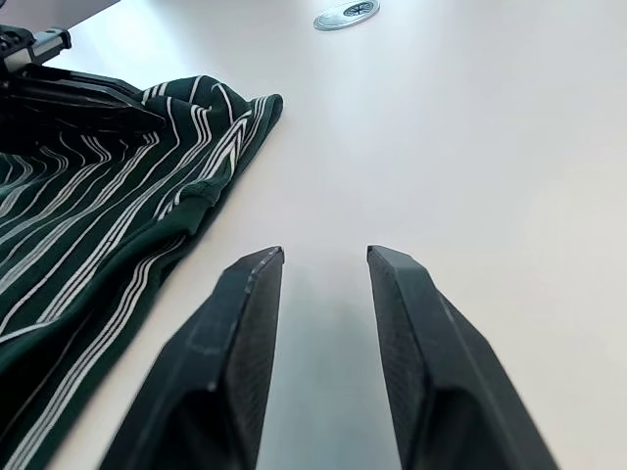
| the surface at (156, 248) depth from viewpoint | 14 cm. |
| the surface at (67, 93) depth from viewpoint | 19 cm. |
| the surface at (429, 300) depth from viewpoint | 6 cm. |
